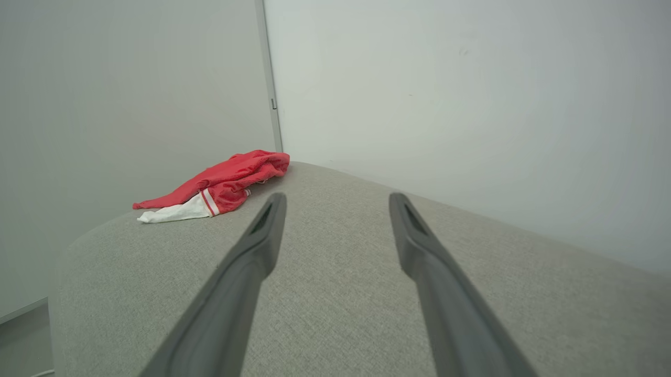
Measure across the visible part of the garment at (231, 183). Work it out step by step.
Real size ≈ 27.5 cm
Edges: (151, 222), (288, 156)
Apparent size = √((288 - 151)² + (222 - 156)²) = 152 px
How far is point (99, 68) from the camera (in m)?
0.576
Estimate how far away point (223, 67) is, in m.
0.786
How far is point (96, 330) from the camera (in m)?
0.250
